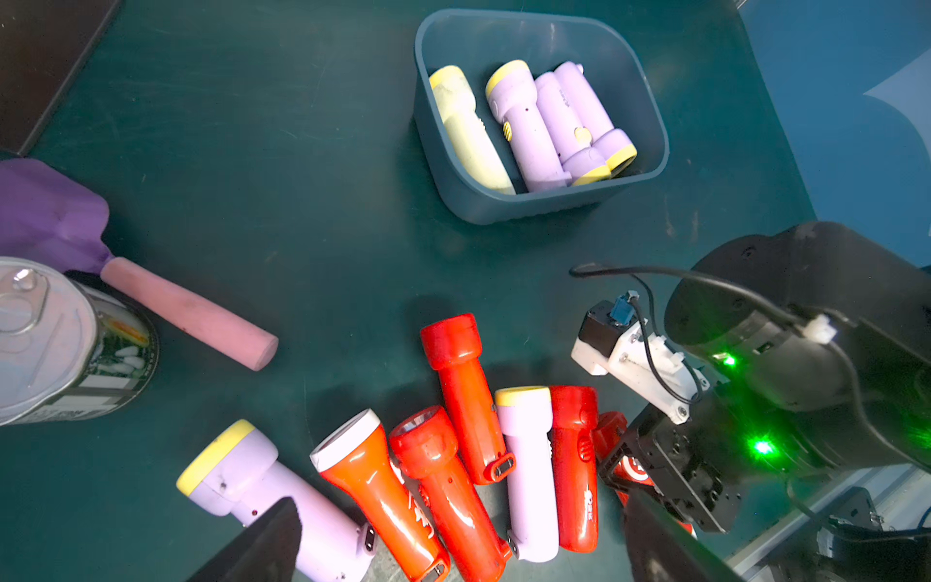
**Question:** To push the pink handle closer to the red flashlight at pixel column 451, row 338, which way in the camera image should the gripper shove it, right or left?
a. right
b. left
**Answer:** a.

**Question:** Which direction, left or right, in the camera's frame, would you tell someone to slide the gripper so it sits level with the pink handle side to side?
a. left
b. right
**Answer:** a.

